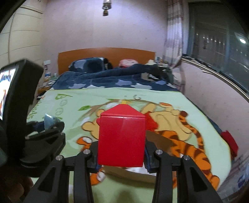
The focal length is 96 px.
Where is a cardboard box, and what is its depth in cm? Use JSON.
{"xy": [160, 140], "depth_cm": 33.6}
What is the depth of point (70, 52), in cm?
133.5
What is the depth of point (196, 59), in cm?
105.6
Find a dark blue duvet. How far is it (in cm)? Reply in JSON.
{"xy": [108, 77], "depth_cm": 122.5}
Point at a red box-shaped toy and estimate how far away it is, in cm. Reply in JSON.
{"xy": [122, 137], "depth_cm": 7.7}
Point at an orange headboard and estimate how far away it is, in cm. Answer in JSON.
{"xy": [105, 54], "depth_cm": 151.6}
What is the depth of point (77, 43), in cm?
131.9
